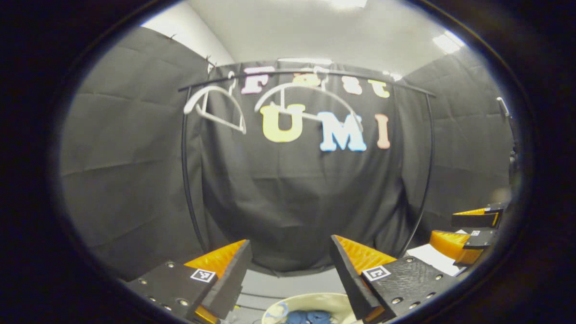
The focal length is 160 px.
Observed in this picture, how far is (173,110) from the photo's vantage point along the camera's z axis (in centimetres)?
82.9

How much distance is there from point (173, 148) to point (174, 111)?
0.310 meters

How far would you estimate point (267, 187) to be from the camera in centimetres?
99.9

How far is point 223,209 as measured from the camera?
3.303 feet

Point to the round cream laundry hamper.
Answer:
[305, 298]

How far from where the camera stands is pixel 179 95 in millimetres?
865

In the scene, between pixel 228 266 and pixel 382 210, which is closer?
pixel 228 266

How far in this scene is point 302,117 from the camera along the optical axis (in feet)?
3.479

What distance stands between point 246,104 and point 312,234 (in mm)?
1206

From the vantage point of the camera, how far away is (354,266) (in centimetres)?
9.0

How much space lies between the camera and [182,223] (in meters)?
0.825

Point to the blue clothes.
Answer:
(307,322)

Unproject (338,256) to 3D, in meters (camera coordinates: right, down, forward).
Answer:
(0.051, 0.106, 0.121)

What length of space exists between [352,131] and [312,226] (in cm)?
79.1

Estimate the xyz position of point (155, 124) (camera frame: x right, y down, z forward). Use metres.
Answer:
(-0.845, -0.276, 0.688)

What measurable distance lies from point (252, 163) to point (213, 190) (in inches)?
15.02

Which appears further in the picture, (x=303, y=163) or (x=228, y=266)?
(x=303, y=163)

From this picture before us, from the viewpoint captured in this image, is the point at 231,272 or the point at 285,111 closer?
the point at 231,272

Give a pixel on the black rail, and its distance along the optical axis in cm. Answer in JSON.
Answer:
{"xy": [337, 72], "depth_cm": 37.9}

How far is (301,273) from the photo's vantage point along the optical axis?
0.874 meters
